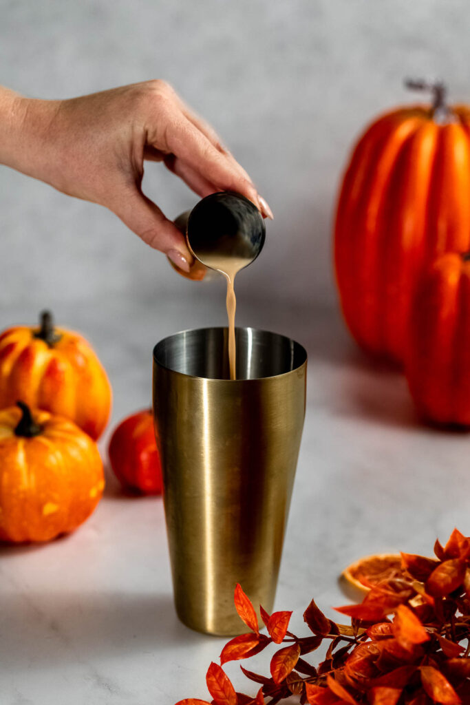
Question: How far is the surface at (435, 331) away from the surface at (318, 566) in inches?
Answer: Approx. 10.1 in

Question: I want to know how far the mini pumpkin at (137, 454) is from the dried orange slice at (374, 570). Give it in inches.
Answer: Approx. 6.8 in

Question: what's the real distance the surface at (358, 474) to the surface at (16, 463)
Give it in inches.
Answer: Approx. 10.1 in

